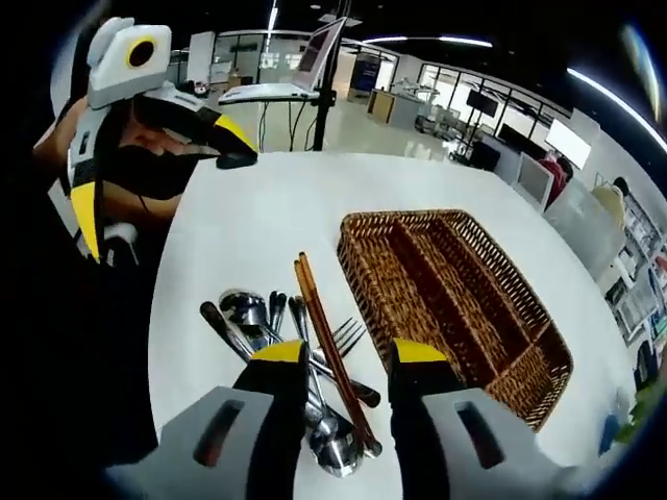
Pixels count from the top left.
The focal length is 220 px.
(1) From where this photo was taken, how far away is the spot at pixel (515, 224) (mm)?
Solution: 497
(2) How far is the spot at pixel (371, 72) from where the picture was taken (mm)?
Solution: 4608
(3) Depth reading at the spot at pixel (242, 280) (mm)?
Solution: 237
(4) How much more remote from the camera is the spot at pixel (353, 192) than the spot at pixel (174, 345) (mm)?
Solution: 266
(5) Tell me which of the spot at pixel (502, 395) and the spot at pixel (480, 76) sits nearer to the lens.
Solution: spot at pixel (502, 395)
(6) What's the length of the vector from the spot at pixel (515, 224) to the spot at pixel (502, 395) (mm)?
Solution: 506
